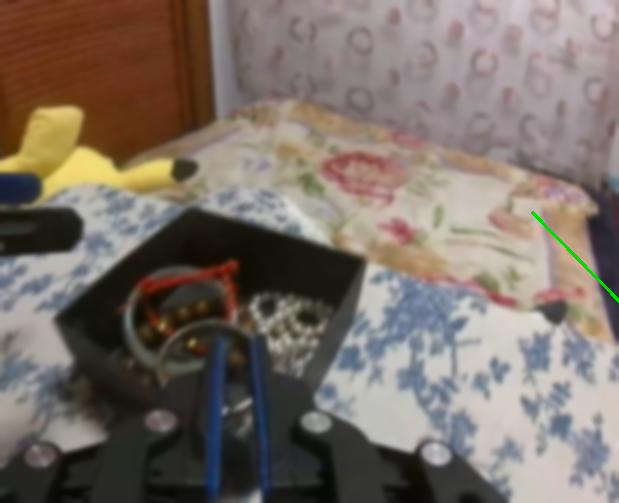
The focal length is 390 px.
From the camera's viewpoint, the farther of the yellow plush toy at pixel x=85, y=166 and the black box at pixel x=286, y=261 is the yellow plush toy.
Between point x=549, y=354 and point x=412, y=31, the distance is 1.88 metres.
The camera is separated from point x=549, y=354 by 0.24 metres.
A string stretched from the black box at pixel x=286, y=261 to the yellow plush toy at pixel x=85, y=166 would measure 0.56 metres.
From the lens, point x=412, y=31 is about 1.67 metres away.
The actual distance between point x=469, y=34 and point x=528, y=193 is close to 1.01 metres.
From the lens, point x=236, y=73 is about 2.14 metres away.
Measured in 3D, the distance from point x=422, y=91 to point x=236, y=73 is 1.10 metres.
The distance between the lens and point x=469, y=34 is 1.57 metres.
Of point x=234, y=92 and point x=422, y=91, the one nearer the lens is point x=422, y=91.
